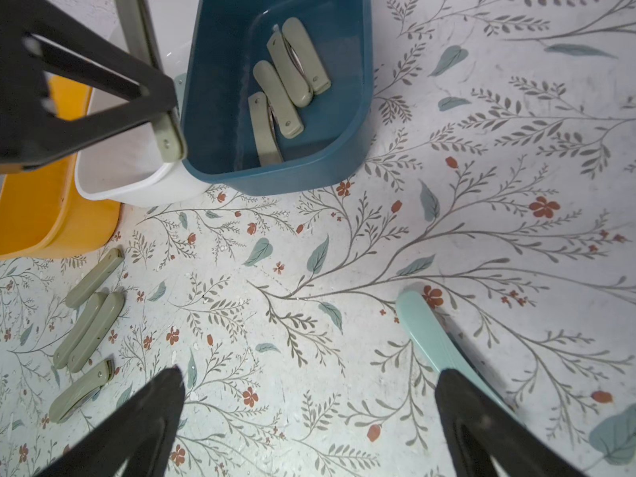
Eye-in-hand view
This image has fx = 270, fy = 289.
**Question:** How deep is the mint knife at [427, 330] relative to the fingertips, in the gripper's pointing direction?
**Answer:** About 7.1cm.

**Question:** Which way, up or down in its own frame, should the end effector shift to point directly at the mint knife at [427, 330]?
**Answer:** Down.

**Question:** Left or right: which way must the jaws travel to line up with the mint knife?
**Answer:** Right.

